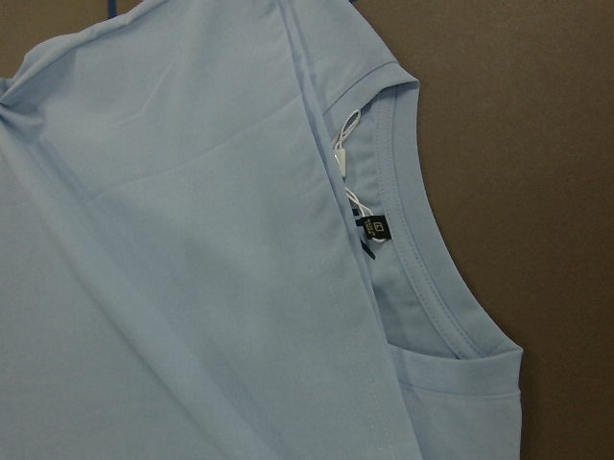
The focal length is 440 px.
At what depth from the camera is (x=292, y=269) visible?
27.0cm

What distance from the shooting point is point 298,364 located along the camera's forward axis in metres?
0.25

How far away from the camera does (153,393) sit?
11.22 inches

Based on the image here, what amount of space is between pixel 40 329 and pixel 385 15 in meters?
0.34

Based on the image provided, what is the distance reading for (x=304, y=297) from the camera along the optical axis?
26.3 cm

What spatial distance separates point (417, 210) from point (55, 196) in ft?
0.96

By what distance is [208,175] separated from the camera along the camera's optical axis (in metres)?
0.31

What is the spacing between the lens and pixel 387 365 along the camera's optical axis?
9.26 inches

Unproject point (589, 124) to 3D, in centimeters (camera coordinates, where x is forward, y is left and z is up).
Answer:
(22.8, -14.5, 5.4)

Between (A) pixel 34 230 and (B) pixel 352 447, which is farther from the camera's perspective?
(A) pixel 34 230

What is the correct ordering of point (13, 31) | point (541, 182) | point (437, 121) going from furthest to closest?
1. point (13, 31)
2. point (437, 121)
3. point (541, 182)

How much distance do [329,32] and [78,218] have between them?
9.36 inches

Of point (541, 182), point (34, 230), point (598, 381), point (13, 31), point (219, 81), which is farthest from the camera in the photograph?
point (13, 31)

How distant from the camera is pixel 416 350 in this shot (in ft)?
0.77

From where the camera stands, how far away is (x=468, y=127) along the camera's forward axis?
252 millimetres

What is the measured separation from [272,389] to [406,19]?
244 millimetres

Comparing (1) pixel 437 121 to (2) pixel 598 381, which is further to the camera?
(1) pixel 437 121

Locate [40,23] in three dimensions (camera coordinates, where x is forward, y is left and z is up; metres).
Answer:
(0.446, 0.270, 0.208)

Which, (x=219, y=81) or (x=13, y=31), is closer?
(x=219, y=81)

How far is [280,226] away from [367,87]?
4.12 inches

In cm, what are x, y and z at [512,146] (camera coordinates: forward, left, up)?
(24.0, -11.1, 4.5)

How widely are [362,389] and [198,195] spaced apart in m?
0.17

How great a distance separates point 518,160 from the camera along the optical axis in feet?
0.78
